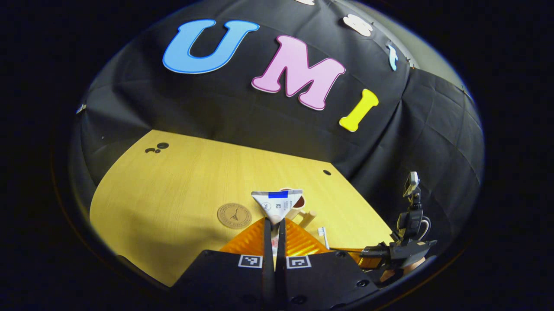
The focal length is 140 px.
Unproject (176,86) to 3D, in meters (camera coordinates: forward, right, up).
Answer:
(0.352, -0.380, 0.314)

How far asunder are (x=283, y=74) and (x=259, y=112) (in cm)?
20.0

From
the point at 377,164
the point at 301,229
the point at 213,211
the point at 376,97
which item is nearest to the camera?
the point at 301,229

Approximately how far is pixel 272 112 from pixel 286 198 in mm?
488

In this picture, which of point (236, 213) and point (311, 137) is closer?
point (236, 213)

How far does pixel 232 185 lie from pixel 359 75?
31.34 inches

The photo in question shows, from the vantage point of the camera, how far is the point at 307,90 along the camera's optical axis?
50.1 cm

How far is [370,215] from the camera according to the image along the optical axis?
0.487m

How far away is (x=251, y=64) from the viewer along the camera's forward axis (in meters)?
0.379

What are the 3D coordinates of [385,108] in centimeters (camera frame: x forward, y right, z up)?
(65.7, 72.6, 38.6)

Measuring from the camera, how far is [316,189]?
1.803ft

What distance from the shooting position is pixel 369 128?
2.419 ft

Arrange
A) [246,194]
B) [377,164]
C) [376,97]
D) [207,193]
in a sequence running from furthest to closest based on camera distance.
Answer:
[377,164], [376,97], [246,194], [207,193]

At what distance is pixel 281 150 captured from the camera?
706 millimetres

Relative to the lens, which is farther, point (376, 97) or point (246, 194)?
point (376, 97)

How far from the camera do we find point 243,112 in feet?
1.702

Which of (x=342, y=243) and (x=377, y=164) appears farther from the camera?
(x=377, y=164)

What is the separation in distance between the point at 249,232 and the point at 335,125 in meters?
0.708

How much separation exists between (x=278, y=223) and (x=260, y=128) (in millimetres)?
524

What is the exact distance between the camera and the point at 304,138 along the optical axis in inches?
26.69

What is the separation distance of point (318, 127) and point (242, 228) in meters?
0.592

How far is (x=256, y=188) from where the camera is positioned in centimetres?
44.0

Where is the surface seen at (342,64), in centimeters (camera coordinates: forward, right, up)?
(42.6, 29.1, 48.3)
